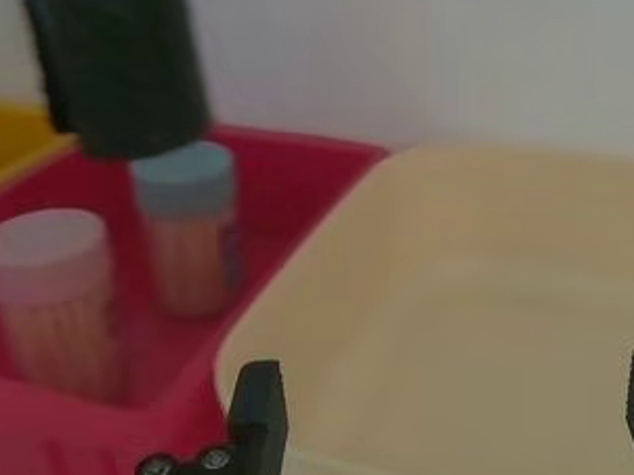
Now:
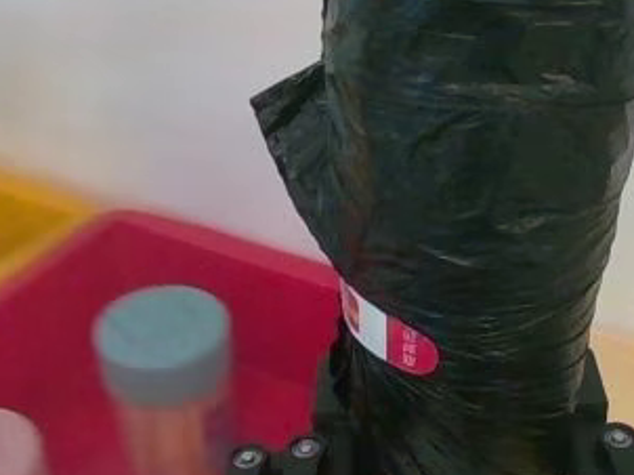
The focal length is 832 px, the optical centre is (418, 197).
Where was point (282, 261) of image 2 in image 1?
[265, 134]
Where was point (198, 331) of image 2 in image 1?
[209, 161]
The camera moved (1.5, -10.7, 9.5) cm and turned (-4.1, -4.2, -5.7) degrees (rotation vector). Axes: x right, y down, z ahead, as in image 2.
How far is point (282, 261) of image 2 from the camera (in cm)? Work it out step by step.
Same point in image 1: (265, 134)
Lens distortion: small
With the camera's turn undone = (265, 134) rotated by (4.1, 4.2, 5.7) degrees = (336, 63)
Disparity in y = 63 - 261 = -198 px
Pixels from centre = 63 - 197 = -134 px
Depth = (focal length * move down - pixels from centre * move ahead) / disparity = (832 * (-10.7) - (-134) * 9.5) / (-198) = (-8902.4 - (-1273)) / (-198) = -7629.4 / (-198) = 38.5 cm
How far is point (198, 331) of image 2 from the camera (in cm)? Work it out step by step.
Same point in image 1: (209, 161)
Lens distortion: small
With the camera's turn undone = (209, 161) rotated by (4.1, 4.2, 5.7) degrees = (279, 85)
Disparity in y = 85 - 331 = -246 px
Pixels from centre = 85 - 197 = -112 px
Depth = (focal length * move down - pixels from centre * move ahead) / disparity = (832 * (-10.7) - (-112) * 9.5) / (-246) = (-8902.4 - (-1064)) / (-246) = -7838.4 / (-246) = 31.9 cm
